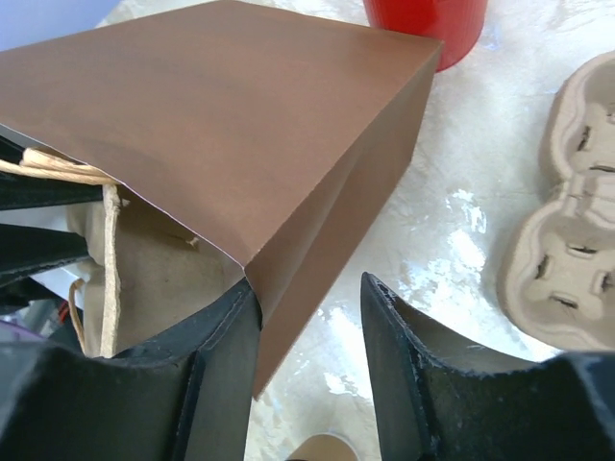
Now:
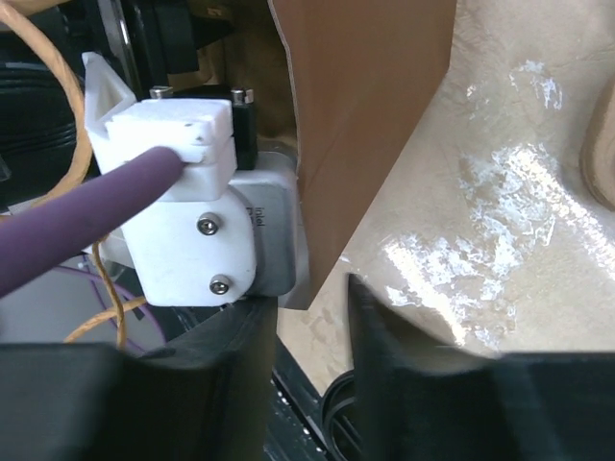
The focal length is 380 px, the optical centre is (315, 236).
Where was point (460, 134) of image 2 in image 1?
[402, 242]
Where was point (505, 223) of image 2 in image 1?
hidden
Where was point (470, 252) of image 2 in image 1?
hidden
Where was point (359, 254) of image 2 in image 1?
[305, 341]
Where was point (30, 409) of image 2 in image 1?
on the gripper
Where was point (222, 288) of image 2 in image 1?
moved
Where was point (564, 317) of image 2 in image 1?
hidden
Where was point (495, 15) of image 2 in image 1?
[436, 149]
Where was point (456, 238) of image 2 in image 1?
hidden
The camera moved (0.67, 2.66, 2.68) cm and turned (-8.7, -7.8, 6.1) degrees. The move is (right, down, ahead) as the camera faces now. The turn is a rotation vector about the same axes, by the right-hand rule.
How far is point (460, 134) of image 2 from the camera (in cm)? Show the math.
Same point in image 1: (402, 242)
Lens distortion: small
Corrected for the turn = (402, 242) rotated by (8.7, 7.8, -6.1) degrees = (457, 170)
Disparity in y = 170 - 134 = 36 px
Pixels from centre = 170 - 236 = -66 px
Depth = (focal length * move down - pixels from centre * move ahead) / disparity = (380 * 2.66 - (-66) * 2.68) / 36 = (1010.8 - (-176.88)) / 36 = 1187.68 / 36 = 33.0 cm
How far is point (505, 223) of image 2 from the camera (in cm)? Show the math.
Same point in image 1: hidden, so can't triangulate
Estimated depth ≈ 31.5 cm
